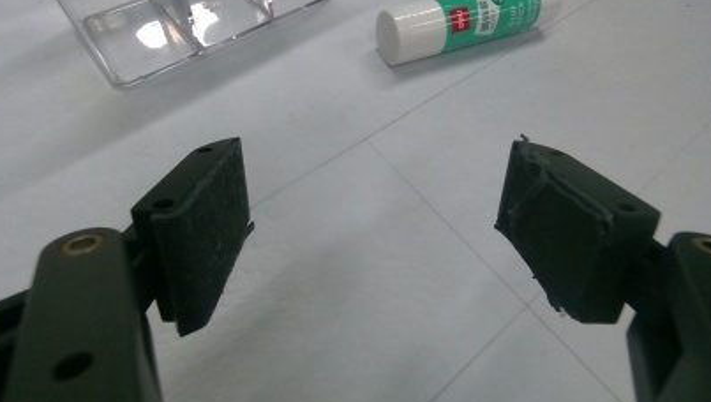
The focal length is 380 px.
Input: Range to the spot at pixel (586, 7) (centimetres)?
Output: about 22.8 cm
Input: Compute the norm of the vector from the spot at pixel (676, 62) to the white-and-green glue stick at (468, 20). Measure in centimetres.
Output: about 12.5 cm
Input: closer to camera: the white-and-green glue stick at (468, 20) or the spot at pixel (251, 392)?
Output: the spot at pixel (251, 392)
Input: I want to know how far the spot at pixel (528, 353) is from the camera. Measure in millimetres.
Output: about 132 mm
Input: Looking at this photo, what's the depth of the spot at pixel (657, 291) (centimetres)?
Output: about 7.1 cm
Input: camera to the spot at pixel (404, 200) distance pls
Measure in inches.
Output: about 6.2 in
